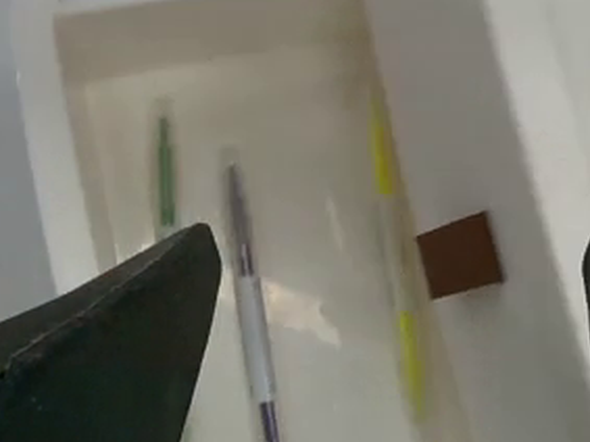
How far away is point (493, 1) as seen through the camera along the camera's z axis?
0.627 feet

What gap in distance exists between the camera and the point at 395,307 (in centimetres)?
34.1

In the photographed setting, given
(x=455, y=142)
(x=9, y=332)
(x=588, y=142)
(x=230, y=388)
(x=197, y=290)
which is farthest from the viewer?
(x=230, y=388)

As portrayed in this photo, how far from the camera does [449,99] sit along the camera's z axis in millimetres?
224

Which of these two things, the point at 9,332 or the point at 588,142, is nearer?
the point at 9,332

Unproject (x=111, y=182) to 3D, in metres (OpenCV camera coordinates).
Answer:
(-0.072, -0.016, 0.344)

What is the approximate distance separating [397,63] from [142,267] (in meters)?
0.164

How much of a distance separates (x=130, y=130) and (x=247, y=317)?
90 millimetres

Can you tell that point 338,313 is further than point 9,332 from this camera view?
Yes

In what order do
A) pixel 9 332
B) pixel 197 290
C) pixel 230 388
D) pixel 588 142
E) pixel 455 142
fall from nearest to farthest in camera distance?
pixel 9 332, pixel 197 290, pixel 588 142, pixel 455 142, pixel 230 388

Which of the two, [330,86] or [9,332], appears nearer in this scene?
[9,332]

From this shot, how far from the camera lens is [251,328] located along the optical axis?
0.334 meters

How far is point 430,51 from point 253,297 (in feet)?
0.462

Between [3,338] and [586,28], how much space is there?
0.539ft

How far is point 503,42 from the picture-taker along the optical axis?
0.622ft

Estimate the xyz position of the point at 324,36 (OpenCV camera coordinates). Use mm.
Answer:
(13, -79, 347)

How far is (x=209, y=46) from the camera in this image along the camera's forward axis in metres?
0.336

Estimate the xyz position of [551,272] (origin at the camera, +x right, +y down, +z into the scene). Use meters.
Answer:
(0.060, 0.012, 0.186)

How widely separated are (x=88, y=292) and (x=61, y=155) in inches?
6.55

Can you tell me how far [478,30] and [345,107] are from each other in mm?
157

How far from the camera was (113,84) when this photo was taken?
1.138ft

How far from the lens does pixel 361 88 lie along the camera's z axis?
0.353m

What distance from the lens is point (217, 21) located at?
0.315 metres
